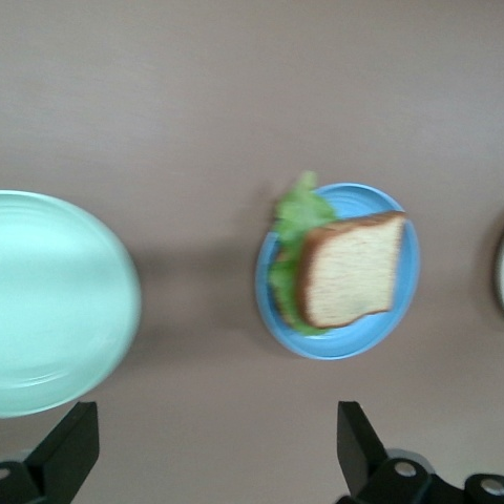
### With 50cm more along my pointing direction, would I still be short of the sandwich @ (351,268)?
No.

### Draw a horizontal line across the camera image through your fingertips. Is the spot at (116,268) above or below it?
The spot at (116,268) appears above the fingertips in the camera image.

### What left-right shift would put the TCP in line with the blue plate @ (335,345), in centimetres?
Approximately 11.6cm right.

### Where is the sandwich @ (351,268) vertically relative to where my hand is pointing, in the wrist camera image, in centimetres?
2.9cm up in the wrist view.

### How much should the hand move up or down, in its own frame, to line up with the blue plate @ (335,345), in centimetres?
Shift 7.0cm down.

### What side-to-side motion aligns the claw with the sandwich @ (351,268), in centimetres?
11.6cm right, more or less.

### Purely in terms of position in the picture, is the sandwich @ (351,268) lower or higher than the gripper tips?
The sandwich @ (351,268) is higher in the picture.

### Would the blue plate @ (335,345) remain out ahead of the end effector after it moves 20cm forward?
Yes.

